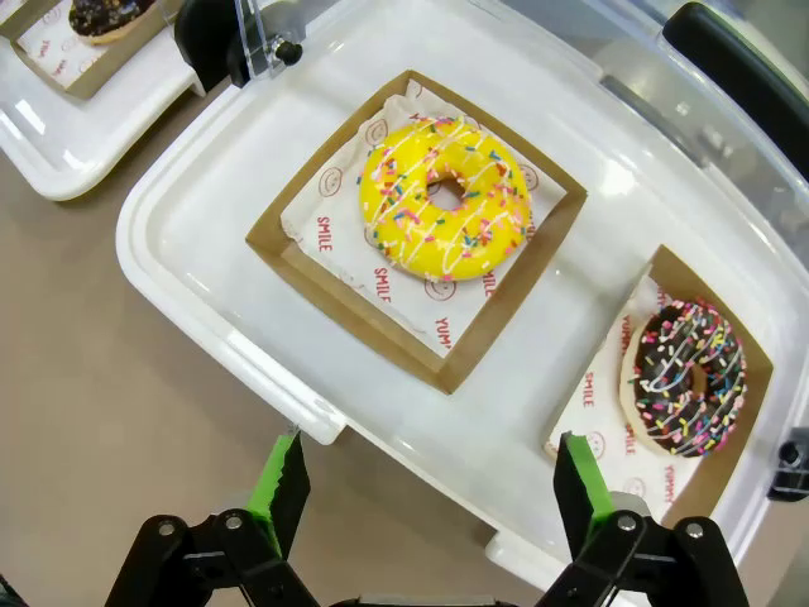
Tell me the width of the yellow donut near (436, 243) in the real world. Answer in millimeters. about 88 mm
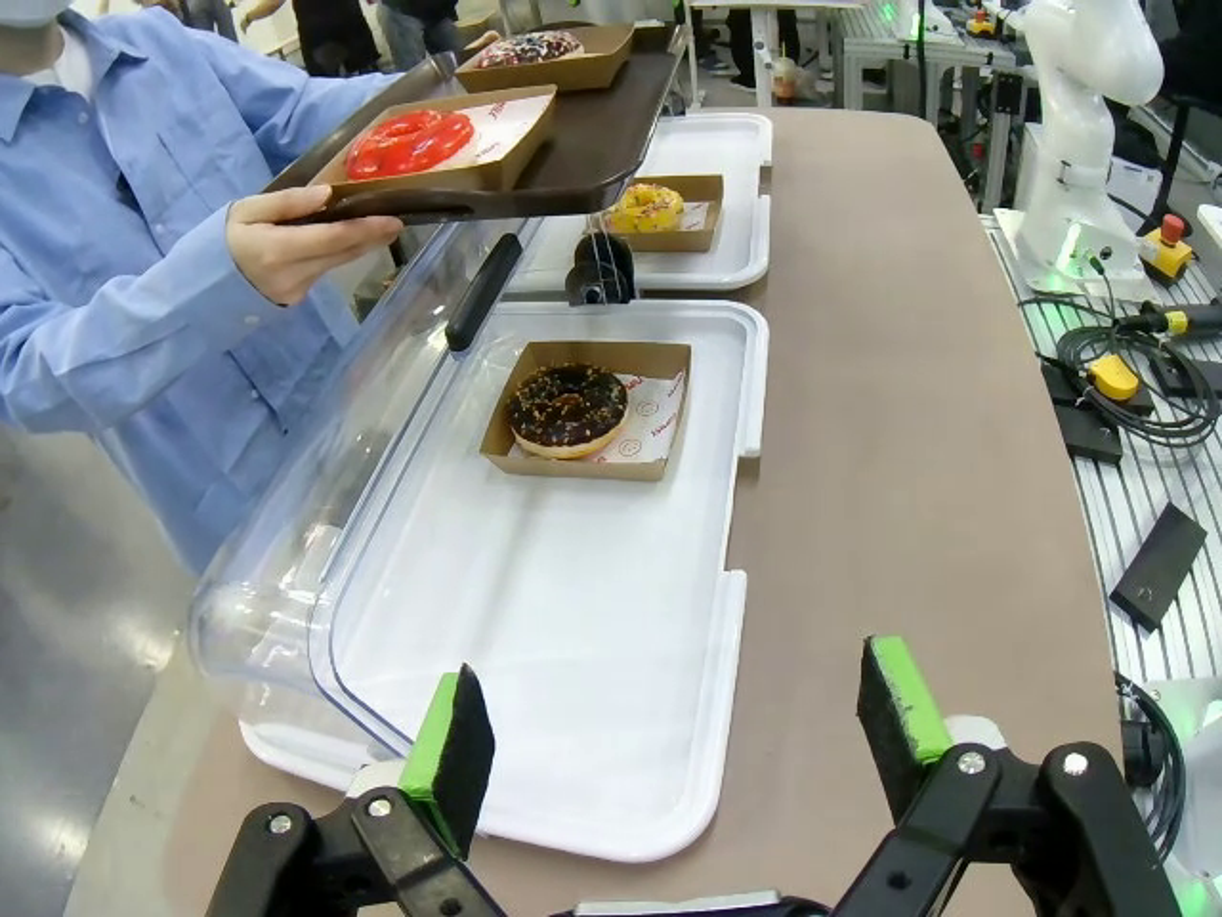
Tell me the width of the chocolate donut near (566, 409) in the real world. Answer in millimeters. about 91 mm
